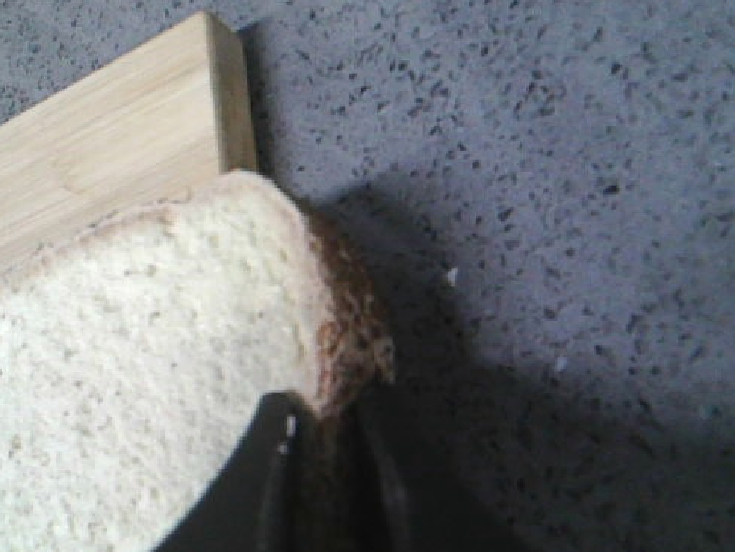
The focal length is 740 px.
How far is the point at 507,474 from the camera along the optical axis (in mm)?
138

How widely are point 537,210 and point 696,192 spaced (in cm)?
2.8

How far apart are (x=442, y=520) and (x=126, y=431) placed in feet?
0.239

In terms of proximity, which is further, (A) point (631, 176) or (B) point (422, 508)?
(A) point (631, 176)

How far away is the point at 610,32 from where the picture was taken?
0.513 feet

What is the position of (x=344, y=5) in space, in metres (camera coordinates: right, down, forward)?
(-0.006, -0.072, 0.195)

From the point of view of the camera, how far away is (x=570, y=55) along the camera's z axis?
0.521 feet

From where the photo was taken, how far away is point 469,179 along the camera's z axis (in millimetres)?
161

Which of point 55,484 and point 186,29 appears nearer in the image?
point 55,484

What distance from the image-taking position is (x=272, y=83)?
0.648ft

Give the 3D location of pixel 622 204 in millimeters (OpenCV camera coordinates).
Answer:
(48, -14, 144)

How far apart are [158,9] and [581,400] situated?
0.178 meters

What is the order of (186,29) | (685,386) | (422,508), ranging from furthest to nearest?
1. (186,29)
2. (685,386)
3. (422,508)

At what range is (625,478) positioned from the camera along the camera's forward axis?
13.0 cm

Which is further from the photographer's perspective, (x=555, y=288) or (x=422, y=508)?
(x=555, y=288)

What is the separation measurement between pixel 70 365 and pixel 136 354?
0.017 metres

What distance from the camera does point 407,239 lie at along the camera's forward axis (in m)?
0.163

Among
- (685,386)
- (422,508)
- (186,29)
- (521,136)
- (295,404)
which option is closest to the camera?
(422,508)

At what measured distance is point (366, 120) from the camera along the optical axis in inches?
7.04

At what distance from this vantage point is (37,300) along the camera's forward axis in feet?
0.497

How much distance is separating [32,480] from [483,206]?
0.338ft

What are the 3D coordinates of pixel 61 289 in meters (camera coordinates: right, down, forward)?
(-0.062, 0.003, 0.149)
